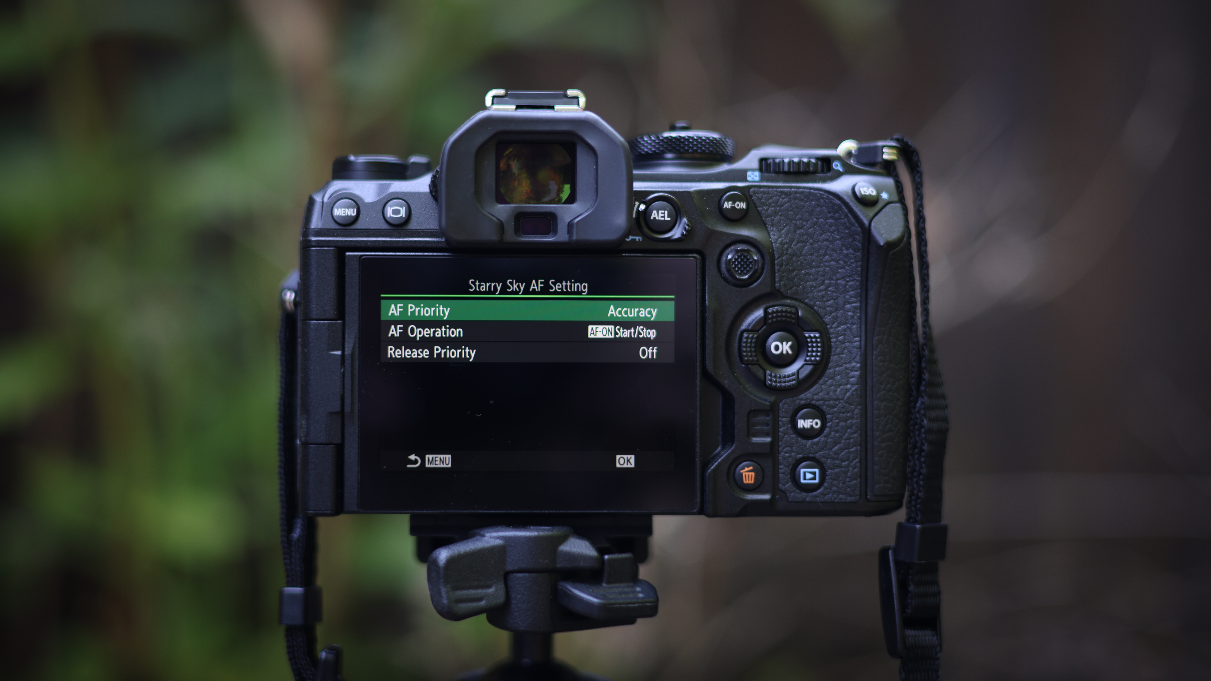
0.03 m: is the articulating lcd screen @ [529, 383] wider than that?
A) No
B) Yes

B

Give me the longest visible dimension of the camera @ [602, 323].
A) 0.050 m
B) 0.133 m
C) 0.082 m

B

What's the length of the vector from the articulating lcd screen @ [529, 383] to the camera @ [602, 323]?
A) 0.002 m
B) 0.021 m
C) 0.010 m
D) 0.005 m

B

